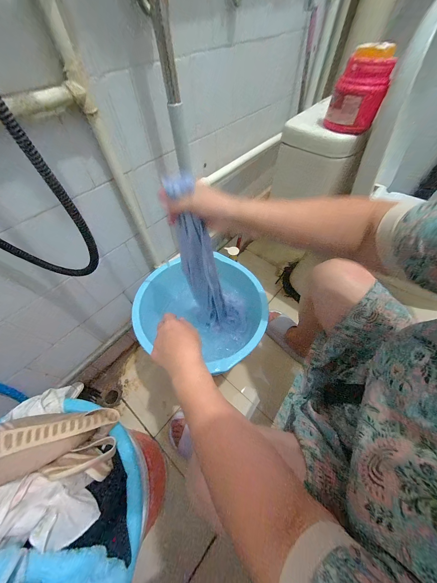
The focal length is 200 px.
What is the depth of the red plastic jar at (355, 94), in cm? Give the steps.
Edges: (384, 42), (339, 133)
Physical span: about 21.2 cm
Apparent span = sqrt((384 - 339)^2 + (133 - 42)^2) = 102 px
Depth = focal length * physical span / apparent span = 200 * 21.2 / 102 = 41.6 cm
